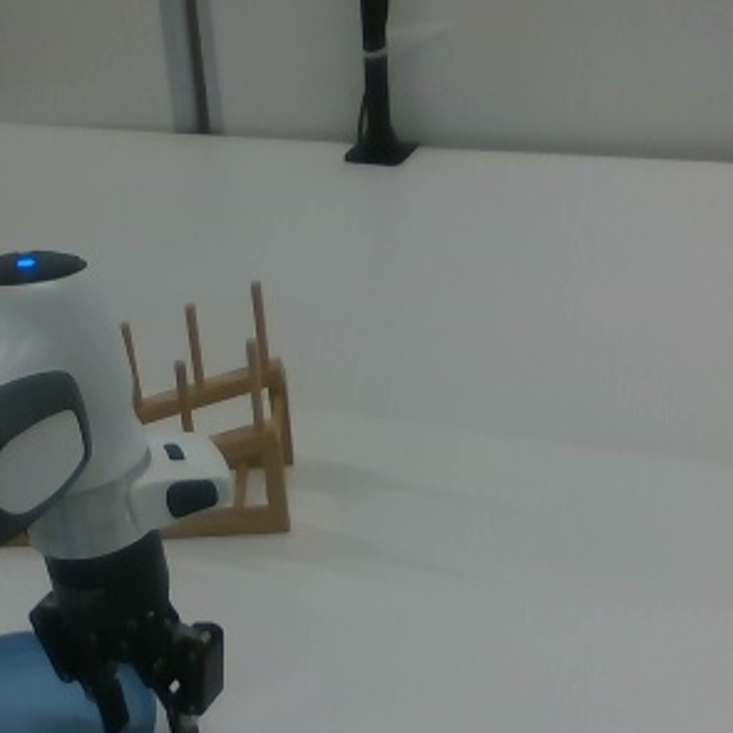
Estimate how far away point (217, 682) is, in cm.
96.8
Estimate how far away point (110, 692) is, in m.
1.024
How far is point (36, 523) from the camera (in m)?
0.896
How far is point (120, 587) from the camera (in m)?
0.918
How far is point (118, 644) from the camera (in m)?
0.957
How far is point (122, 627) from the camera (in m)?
0.958
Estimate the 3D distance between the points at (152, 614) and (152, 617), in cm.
0.2
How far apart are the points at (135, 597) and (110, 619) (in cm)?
2.1
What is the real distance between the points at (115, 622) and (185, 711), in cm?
8.9
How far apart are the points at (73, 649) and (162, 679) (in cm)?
9.0
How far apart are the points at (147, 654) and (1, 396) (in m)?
0.240
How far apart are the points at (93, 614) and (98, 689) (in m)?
0.105
